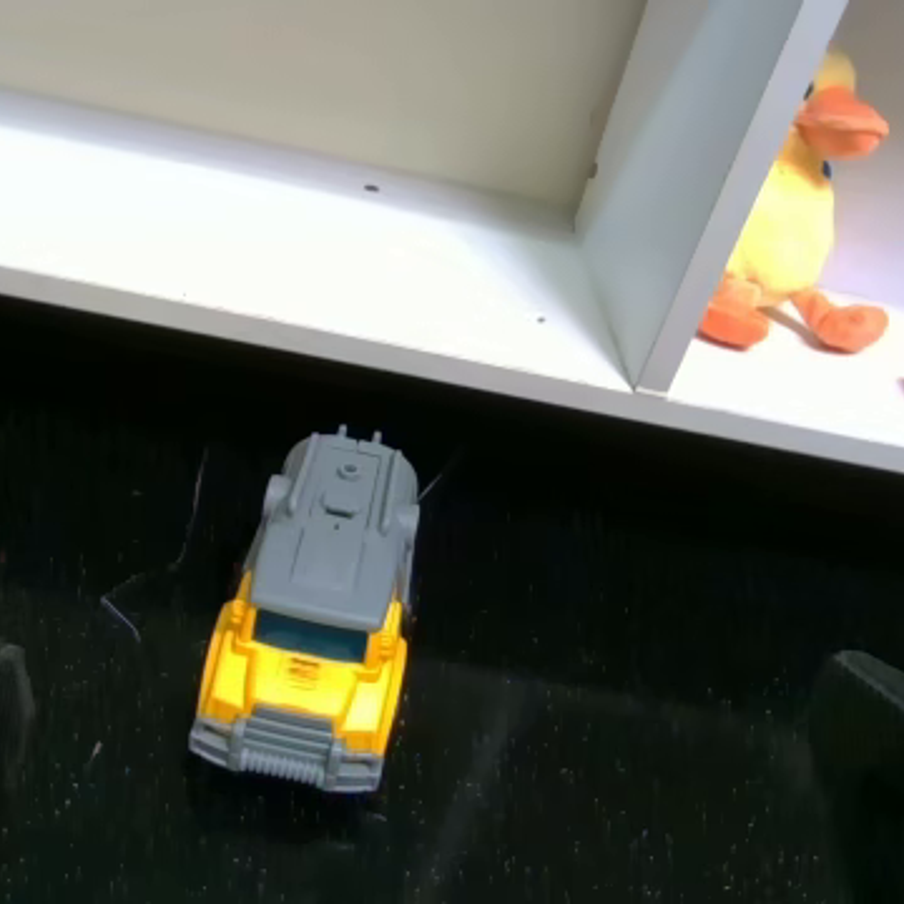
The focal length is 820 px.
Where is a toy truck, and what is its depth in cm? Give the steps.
Position in the image: (305, 649)
Opposite edges: (281, 777), (354, 441)
Apparent span = √((354 − 281)² + (777 − 441)²) = 344 px
Real span ≈ 10.6 cm
Distance = focal length × real span ÷ apparent span = 820 × 10.6 ÷ 344 = 25.3 cm
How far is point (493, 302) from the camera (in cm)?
33.8
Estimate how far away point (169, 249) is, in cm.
32.0
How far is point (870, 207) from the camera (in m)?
0.43
